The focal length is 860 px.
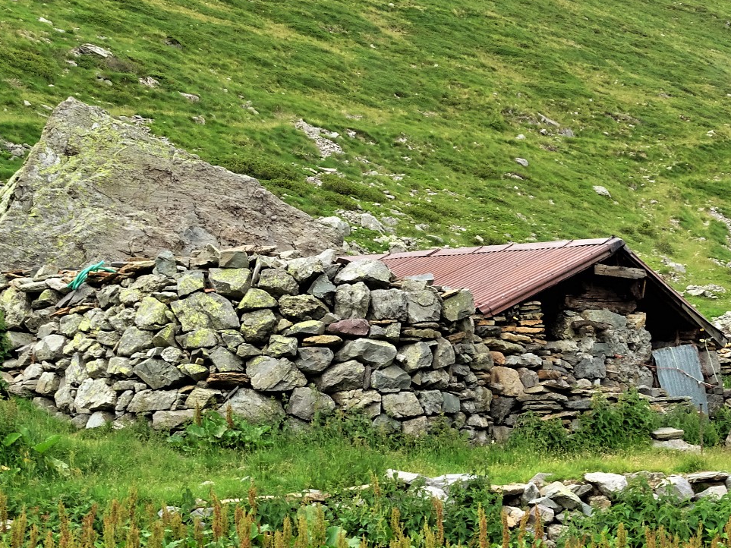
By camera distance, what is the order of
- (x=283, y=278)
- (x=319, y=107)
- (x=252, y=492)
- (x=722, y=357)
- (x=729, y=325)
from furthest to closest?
(x=319, y=107) → (x=729, y=325) → (x=722, y=357) → (x=283, y=278) → (x=252, y=492)

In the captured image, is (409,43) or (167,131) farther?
(409,43)

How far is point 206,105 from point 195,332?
2730 centimetres

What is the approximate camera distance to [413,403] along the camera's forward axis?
13499 millimetres

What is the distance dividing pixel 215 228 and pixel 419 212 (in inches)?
664

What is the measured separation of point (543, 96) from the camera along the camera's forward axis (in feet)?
189

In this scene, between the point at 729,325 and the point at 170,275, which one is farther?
the point at 729,325

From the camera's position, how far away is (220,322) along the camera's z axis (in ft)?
44.4

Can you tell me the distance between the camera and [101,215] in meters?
17.8

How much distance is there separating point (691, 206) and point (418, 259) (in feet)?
105

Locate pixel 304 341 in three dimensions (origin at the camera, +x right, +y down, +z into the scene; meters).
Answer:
(-0.96, 1.06, 13.54)

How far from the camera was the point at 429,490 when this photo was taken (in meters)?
10.2

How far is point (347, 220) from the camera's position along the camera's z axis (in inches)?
1241

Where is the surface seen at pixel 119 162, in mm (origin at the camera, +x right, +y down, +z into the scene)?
(-5332, -2419, 19005)

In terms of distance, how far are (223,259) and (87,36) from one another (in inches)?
1201

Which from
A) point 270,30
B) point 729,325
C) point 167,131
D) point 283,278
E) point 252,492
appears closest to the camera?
point 252,492

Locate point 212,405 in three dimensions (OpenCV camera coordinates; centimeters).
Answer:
(-233, 200, 1305)

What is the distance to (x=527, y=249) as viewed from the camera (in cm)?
1891

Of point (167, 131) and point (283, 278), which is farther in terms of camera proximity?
point (167, 131)

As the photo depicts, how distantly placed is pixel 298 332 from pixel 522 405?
4496 millimetres

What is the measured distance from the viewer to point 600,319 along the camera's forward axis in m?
16.9

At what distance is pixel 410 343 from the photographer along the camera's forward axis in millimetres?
14005

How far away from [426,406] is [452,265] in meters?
6.45
